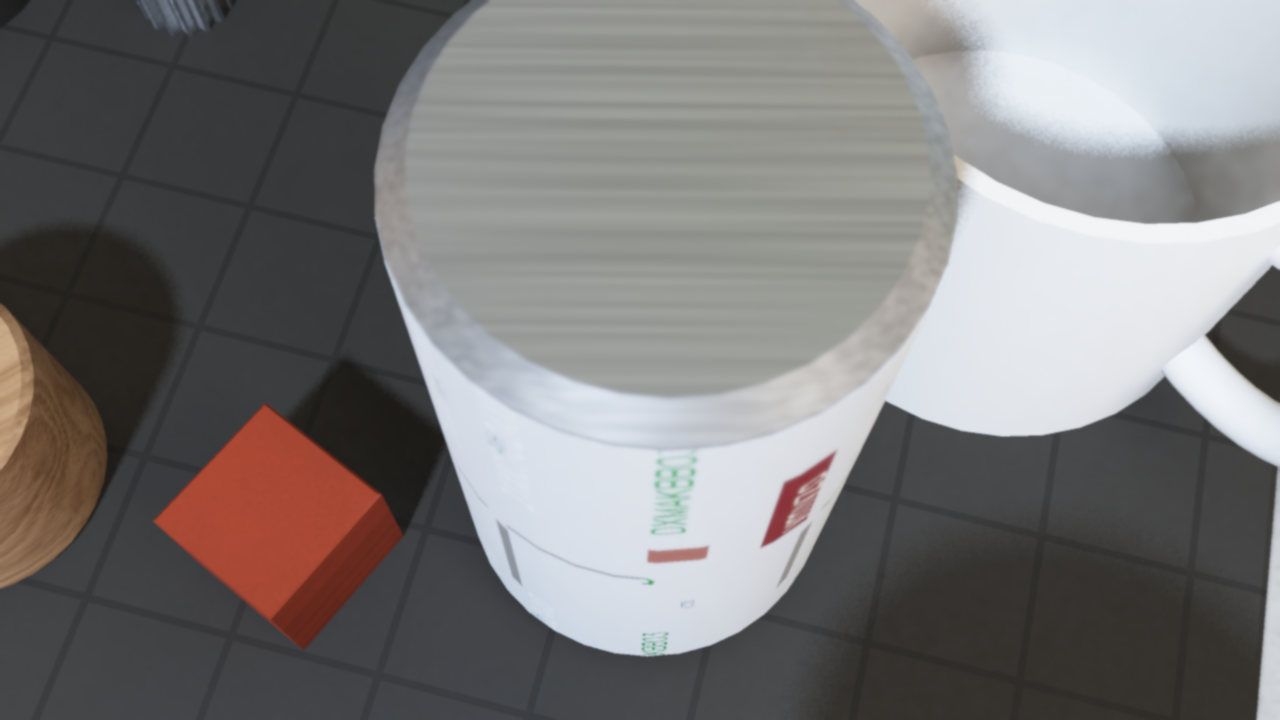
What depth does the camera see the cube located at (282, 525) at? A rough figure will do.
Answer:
23 centimetres
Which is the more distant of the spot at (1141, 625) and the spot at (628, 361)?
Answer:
The spot at (1141, 625)
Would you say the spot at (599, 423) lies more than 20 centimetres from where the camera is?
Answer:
Nope
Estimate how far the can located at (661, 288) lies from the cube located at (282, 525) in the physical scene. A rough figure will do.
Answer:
11 centimetres
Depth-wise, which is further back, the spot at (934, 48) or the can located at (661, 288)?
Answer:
The spot at (934, 48)
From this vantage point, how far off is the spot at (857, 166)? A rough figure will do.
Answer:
15 centimetres
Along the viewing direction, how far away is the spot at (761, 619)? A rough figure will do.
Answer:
26 centimetres
